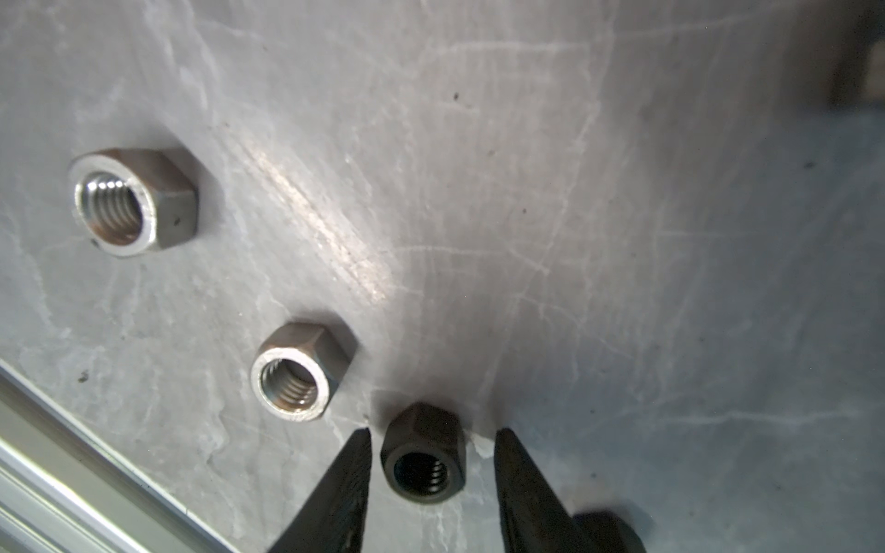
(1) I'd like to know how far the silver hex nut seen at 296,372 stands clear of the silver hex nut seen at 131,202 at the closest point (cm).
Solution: 3 centimeters.
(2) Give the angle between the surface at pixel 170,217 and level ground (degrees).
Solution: 87°.
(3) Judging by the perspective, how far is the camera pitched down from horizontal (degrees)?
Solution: 69°.
